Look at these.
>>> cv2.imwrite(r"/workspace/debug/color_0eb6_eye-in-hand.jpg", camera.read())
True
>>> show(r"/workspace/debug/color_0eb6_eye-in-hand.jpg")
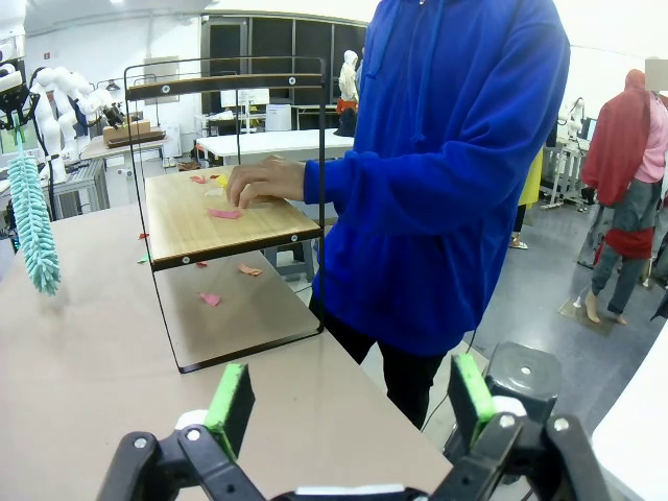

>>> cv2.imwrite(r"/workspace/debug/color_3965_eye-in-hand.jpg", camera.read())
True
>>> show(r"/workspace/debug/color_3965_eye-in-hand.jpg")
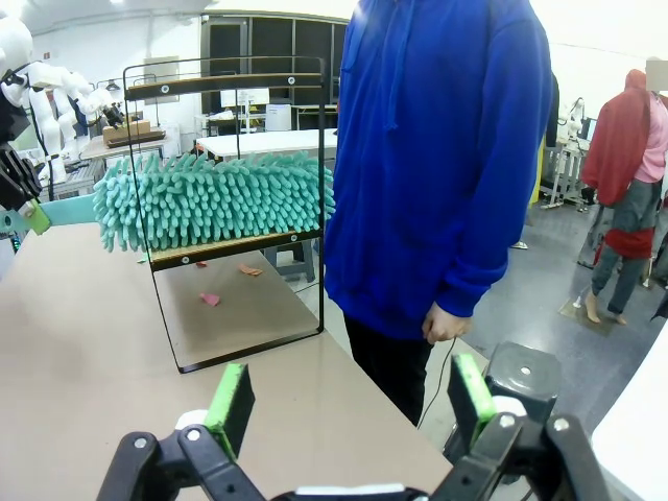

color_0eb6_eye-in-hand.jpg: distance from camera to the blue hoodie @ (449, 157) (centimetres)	40.7
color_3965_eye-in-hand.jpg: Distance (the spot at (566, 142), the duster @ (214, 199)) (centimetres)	440.2
